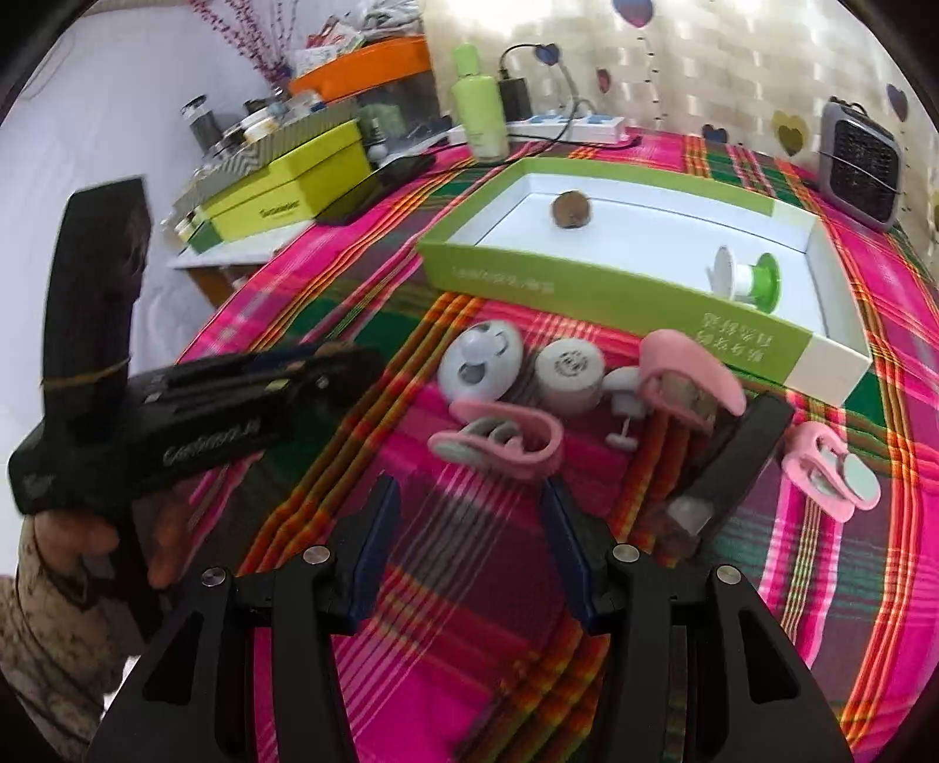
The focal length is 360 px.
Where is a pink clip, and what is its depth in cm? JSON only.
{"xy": [497, 435], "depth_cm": 13.0}
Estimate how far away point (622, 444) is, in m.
0.123
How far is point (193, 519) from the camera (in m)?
0.157
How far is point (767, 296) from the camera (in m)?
0.128
